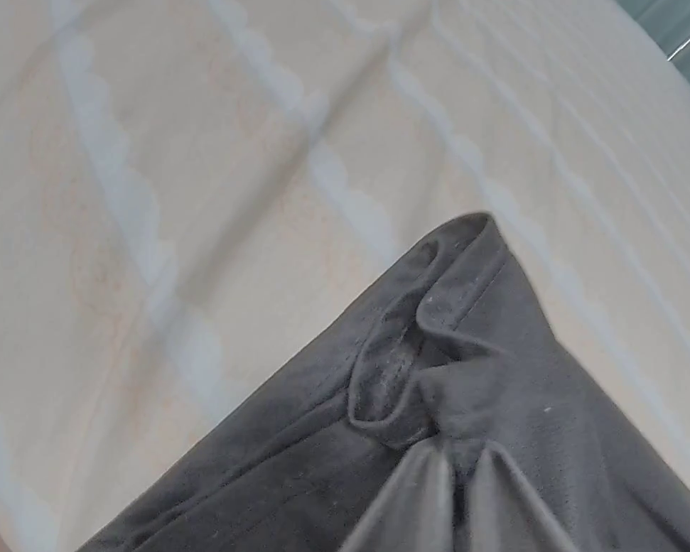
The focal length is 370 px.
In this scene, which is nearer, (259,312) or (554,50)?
(259,312)

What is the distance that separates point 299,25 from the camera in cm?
18.1

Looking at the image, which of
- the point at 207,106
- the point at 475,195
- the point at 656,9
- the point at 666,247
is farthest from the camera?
the point at 656,9

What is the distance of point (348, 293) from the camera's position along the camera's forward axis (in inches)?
5.19

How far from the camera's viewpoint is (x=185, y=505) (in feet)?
0.283

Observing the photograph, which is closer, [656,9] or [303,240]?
[303,240]

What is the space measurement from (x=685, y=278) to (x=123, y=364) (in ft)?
1.142

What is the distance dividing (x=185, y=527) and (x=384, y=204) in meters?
0.128

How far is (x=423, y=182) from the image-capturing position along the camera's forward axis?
6.41 inches

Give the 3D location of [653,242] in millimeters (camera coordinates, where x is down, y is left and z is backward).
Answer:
(-24, -228, -212)

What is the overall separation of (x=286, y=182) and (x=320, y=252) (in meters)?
0.031

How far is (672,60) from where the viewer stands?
86.3 cm

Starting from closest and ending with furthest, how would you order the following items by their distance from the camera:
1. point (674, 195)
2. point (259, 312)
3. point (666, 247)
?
point (259, 312)
point (666, 247)
point (674, 195)

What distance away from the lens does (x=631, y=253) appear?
0.646 feet

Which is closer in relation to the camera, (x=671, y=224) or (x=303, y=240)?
(x=303, y=240)

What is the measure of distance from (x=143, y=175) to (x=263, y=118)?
0.170 ft

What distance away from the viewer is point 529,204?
0.181 m

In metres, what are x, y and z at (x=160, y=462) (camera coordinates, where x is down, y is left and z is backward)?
(0.051, 0.054, -0.098)

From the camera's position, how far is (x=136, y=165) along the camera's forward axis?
0.415ft

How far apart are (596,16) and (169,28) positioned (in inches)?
27.88

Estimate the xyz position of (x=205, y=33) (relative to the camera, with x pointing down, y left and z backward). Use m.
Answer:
(-0.113, 0.073, -0.159)

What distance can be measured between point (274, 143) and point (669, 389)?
251 mm

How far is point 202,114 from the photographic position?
0.142m
